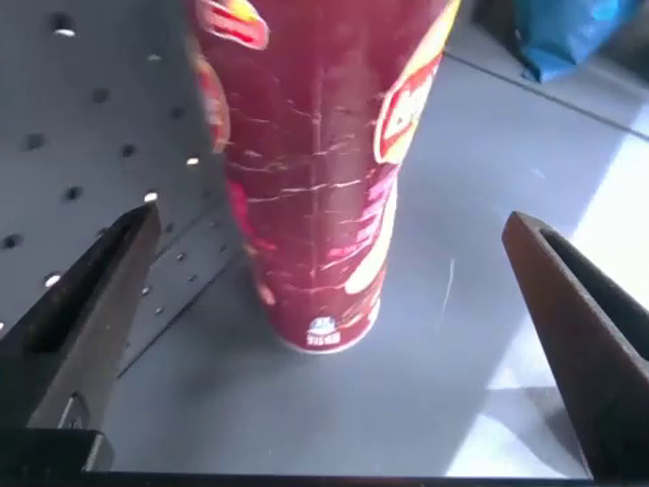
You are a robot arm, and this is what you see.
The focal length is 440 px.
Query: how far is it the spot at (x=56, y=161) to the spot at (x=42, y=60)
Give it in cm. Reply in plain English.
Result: The vector from the spot at (x=56, y=161) to the spot at (x=42, y=60) has a length of 3.2 cm.
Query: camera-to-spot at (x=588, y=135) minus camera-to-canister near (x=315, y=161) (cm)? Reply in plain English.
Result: The additional distance from the camera to the spot at (x=588, y=135), beyond the canister near (x=315, y=161), is 22.7 cm.
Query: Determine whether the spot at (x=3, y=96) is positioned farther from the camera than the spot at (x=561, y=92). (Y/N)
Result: N
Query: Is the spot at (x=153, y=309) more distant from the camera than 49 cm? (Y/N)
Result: N
